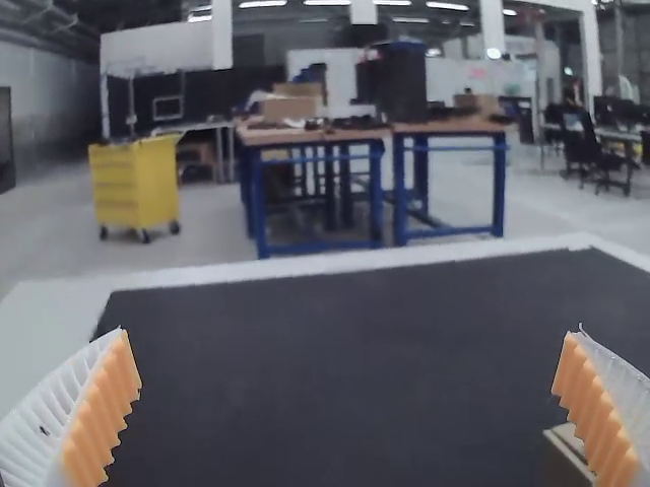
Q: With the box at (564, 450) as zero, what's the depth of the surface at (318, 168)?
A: 15.3 ft more distance.
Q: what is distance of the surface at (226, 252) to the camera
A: Maybe 13.5 ft.
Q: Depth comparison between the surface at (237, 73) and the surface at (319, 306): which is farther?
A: the surface at (237, 73)
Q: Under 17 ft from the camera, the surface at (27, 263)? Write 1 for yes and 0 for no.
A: 1
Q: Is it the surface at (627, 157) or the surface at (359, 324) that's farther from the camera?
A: That's the surface at (627, 157).
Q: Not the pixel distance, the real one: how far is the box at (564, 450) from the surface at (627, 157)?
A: 22.8 ft or so.
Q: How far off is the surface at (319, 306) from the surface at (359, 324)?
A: approx 0.3 ft
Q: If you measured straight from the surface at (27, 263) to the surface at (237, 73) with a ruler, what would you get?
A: Straight line: 14.7 ft.
